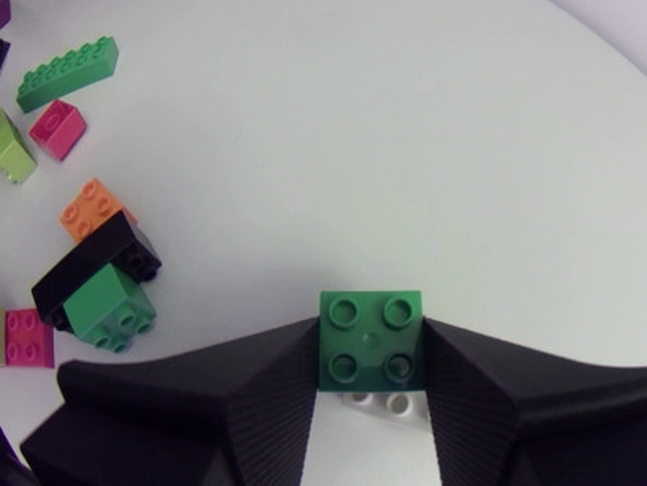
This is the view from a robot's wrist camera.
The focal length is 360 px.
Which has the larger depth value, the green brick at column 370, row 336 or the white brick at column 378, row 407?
the white brick
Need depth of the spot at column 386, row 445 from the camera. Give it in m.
0.138 metres
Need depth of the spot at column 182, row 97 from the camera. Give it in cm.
21.0 centimetres
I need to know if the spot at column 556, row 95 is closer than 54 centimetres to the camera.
yes
